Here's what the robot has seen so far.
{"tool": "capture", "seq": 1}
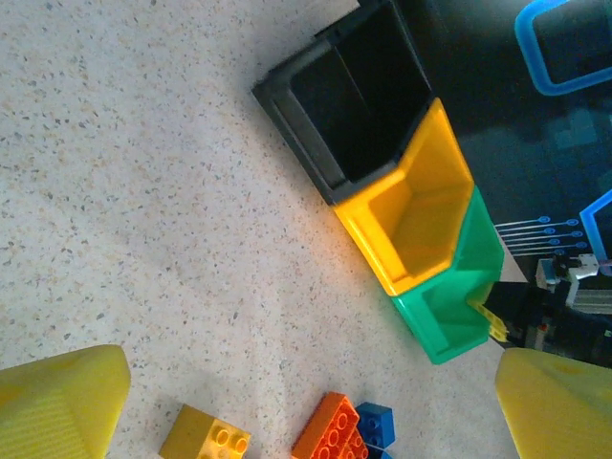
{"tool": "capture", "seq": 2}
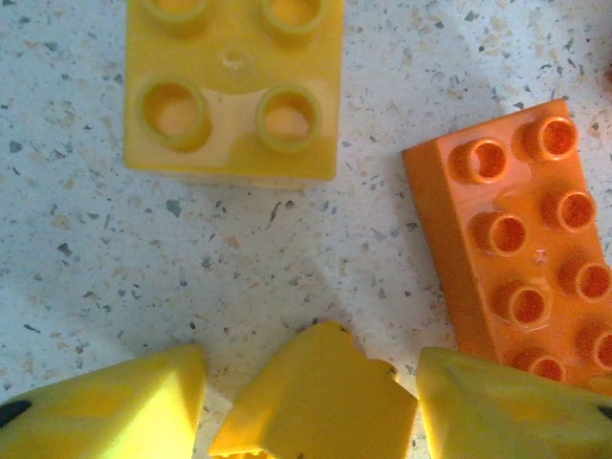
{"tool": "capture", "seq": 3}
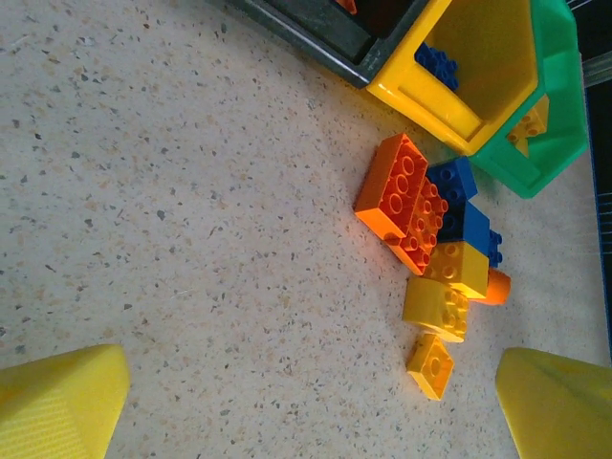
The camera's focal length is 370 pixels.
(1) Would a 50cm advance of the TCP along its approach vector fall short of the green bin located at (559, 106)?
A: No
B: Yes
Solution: A
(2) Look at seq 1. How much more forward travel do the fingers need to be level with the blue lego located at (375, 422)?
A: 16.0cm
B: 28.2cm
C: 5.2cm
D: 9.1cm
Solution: A
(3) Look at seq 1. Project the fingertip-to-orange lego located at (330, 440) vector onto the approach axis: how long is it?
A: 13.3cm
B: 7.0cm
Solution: A
